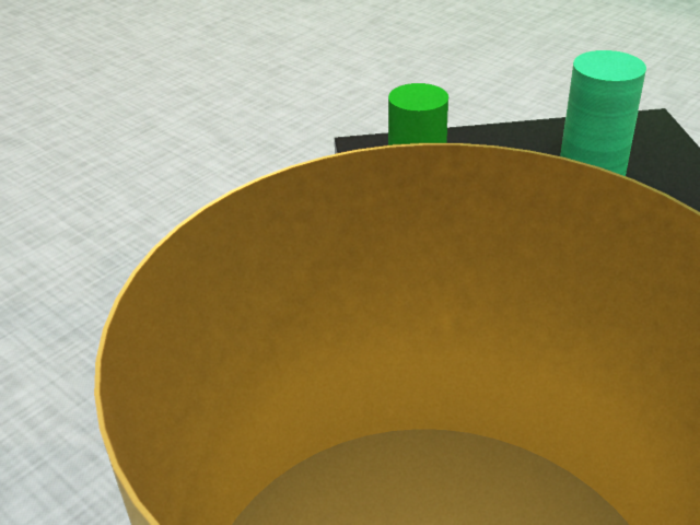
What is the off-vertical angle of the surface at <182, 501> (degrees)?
1

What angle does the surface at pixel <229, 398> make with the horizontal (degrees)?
89

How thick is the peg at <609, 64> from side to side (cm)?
2.8

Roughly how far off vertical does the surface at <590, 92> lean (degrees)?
0

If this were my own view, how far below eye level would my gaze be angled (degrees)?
38

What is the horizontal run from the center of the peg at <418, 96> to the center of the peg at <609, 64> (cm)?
7.7

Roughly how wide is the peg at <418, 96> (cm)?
2.3

